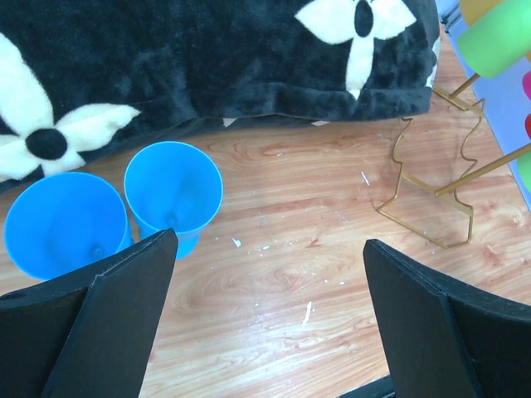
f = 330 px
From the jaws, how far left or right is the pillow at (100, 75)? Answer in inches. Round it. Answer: 6 in to the left
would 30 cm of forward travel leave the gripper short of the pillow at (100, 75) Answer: no
